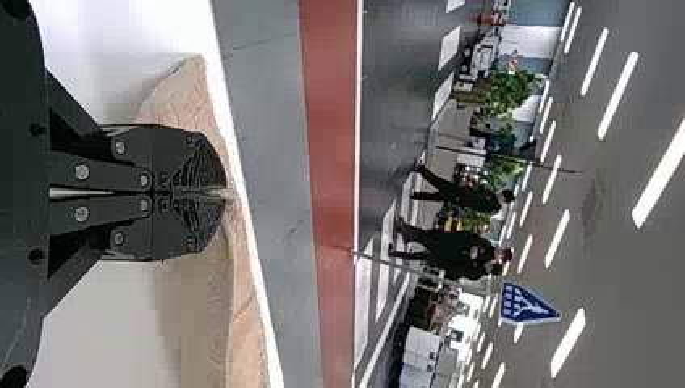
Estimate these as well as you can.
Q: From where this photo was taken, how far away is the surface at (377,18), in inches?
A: 122.1in
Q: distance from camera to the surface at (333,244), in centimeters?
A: 329.6cm
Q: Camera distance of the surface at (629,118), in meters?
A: 4.494m
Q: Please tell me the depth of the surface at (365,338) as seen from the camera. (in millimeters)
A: 5290mm
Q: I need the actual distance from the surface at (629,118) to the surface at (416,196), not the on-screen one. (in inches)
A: 130.1in
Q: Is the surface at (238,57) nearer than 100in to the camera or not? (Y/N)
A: Y
